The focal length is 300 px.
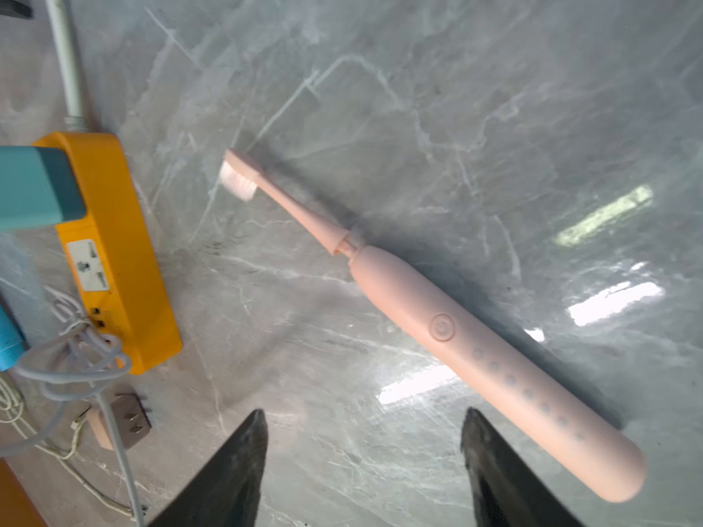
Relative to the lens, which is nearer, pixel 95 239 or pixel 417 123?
pixel 417 123

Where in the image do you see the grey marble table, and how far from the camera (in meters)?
(546,114), 0.106 meters

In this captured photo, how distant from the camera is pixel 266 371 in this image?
21.2 centimetres

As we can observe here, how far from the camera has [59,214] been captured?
18.2 centimetres

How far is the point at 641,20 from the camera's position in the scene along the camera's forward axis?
0.293 feet

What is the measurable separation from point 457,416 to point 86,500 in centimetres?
57.9

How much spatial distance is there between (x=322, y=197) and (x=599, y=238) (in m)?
0.123

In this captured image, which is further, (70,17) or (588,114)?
(70,17)

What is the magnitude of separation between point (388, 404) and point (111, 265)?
19.8 cm

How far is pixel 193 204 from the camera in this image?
0.198 m

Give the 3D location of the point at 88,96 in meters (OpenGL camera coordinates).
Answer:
(-0.184, 0.110, -0.214)

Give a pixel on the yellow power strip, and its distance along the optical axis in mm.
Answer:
[112, 255], 204 mm

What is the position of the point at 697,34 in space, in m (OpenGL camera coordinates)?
(0.107, 0.066, -0.085)

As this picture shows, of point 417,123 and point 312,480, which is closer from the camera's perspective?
point 417,123

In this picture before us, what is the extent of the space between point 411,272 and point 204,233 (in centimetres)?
14.3

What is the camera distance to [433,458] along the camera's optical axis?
6.70 inches

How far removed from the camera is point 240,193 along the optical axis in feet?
0.574

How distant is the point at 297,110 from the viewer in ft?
0.489

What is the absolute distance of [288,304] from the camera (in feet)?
0.611
